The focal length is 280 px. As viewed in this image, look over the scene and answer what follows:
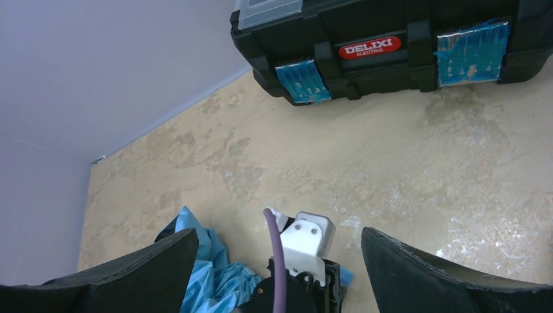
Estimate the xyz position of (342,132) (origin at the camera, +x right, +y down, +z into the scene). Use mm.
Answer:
(109, -49, 509)

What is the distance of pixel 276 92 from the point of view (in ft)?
1.583

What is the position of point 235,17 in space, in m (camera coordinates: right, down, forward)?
(-0.069, -0.214, 0.423)

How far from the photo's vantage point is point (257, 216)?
1.761ft

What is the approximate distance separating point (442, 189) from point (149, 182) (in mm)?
664

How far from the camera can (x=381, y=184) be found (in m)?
0.444

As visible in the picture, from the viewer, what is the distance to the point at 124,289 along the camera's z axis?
82mm

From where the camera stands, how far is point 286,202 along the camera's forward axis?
20.31 inches

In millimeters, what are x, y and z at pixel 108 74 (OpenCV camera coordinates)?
(-400, -198, 648)

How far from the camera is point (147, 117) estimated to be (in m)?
0.790

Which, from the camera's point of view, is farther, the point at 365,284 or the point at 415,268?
the point at 365,284

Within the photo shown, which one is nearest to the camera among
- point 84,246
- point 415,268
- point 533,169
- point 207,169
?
point 415,268

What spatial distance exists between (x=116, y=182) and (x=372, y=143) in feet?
2.353

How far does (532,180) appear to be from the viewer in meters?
0.353

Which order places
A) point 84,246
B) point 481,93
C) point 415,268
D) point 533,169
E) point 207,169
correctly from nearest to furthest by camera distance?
point 415,268 → point 533,169 → point 481,93 → point 207,169 → point 84,246

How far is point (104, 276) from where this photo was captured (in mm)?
78

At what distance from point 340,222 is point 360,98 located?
225mm

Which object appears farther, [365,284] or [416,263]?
[365,284]

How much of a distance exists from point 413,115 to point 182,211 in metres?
0.427

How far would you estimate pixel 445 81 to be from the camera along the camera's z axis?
371 mm

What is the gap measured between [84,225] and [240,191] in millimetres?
569

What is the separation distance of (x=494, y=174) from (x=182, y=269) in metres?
0.415

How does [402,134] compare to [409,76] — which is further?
[402,134]
